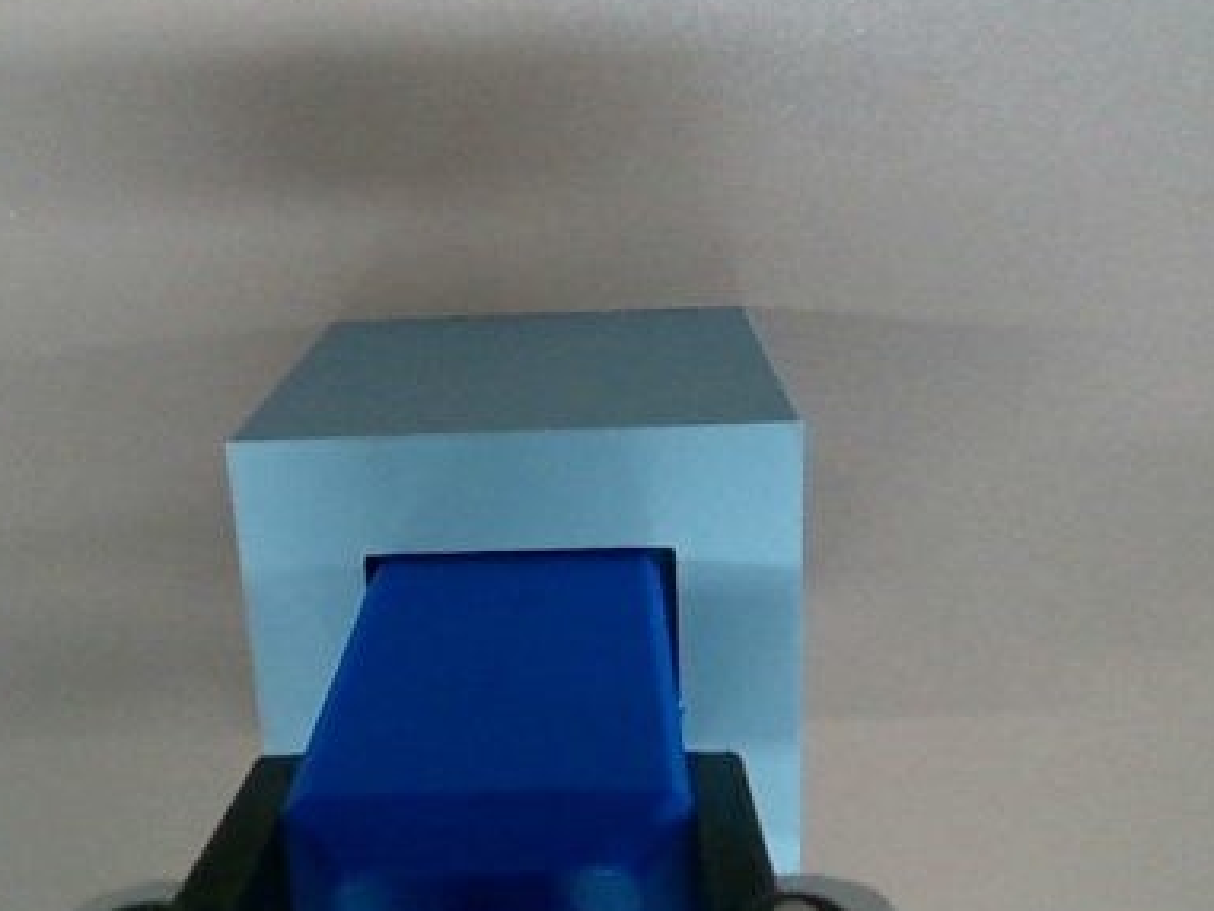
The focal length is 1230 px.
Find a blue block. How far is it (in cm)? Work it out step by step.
Location: (489, 807)
Endpoints: (288, 843), (689, 835)
Span in the image = √((689 - 288)² + (843 - 835)²) = 401 px
True span ≈ 4.2 cm
Depth = focal length × true span / span in the image = 1230 × 4.2 / 401 = 12.9 cm
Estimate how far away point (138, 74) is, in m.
0.253
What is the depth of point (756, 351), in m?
0.229
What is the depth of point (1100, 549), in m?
0.280
